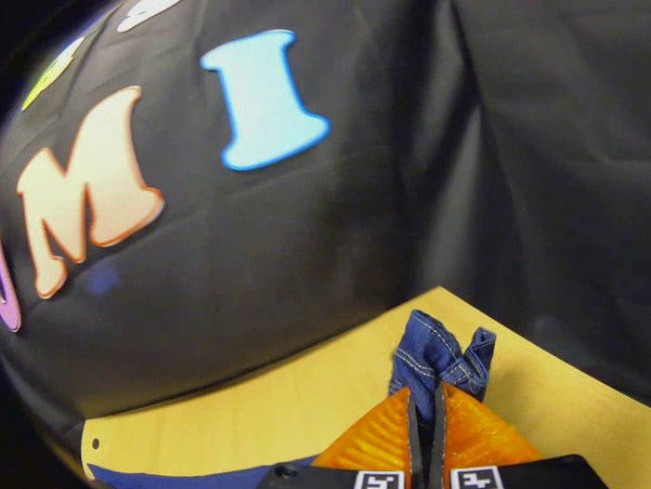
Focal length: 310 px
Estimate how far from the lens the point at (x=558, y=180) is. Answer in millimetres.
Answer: Roughly 482 millimetres.
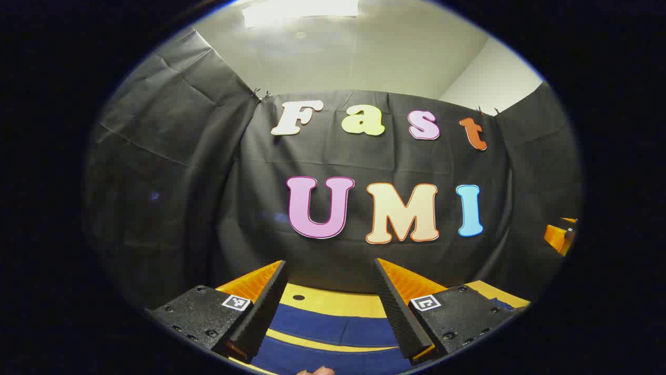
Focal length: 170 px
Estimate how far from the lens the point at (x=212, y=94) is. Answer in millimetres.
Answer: Roughly 628 millimetres.
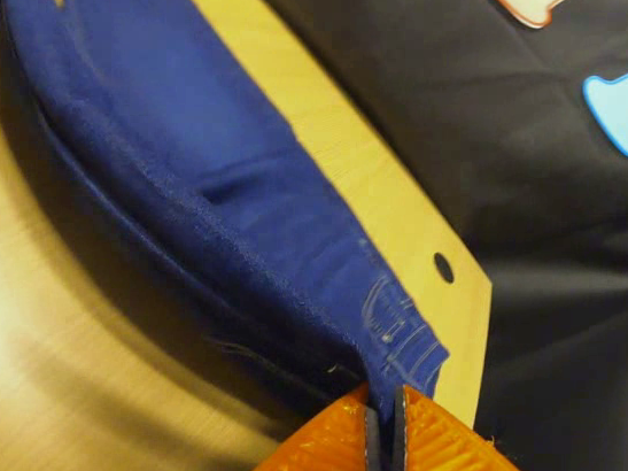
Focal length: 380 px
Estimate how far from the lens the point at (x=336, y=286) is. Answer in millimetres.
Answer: Roughly 358 millimetres.
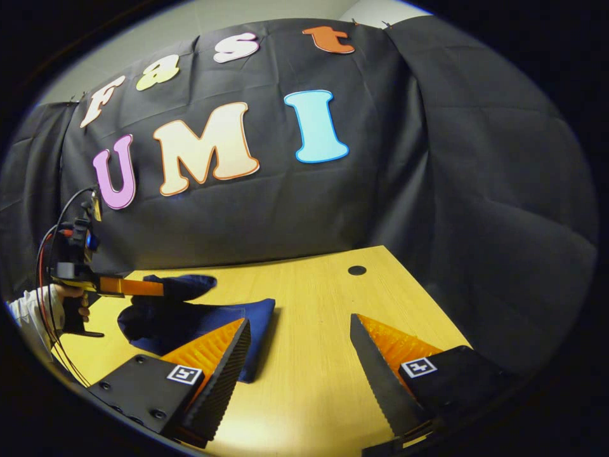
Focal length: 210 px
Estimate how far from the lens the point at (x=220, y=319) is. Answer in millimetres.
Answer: Roughly 387 millimetres.
